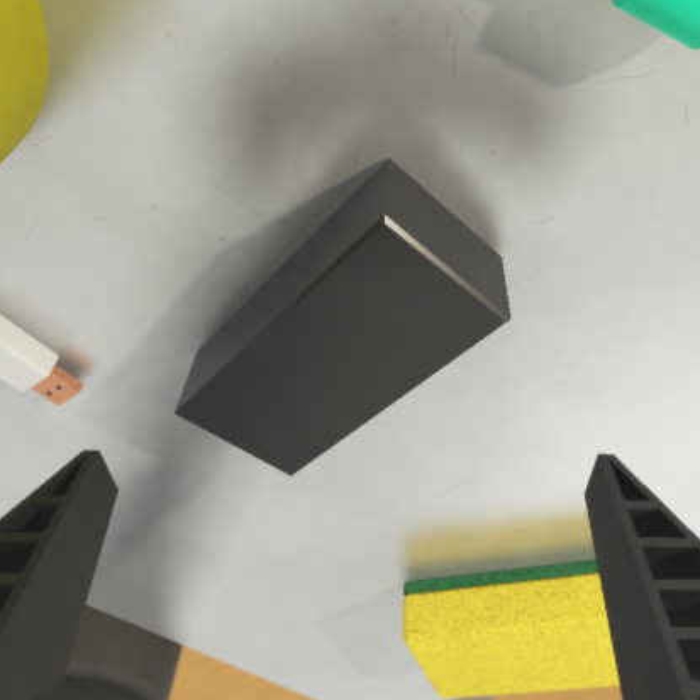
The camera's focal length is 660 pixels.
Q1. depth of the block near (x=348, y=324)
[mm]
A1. 169 mm

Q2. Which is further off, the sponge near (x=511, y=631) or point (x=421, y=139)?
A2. the sponge near (x=511, y=631)

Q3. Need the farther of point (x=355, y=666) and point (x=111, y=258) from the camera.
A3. point (x=355, y=666)

